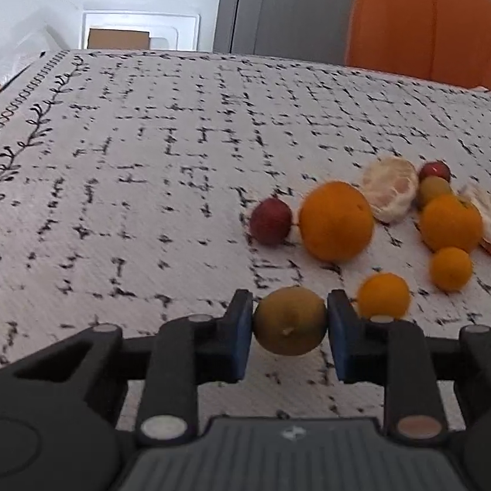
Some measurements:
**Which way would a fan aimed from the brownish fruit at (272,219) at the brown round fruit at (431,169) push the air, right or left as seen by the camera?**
Right.

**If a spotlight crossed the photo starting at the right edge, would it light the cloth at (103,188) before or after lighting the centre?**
After.

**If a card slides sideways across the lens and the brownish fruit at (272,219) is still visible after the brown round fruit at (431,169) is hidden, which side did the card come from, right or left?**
Right.

